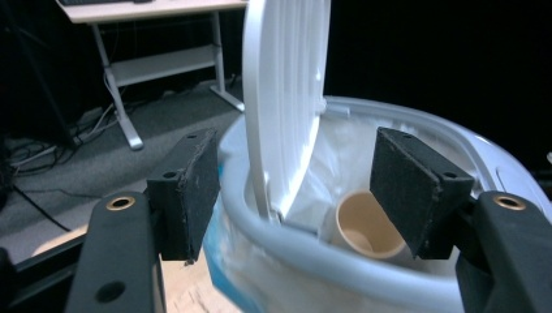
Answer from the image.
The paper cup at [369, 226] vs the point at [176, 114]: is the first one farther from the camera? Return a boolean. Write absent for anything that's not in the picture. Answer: False
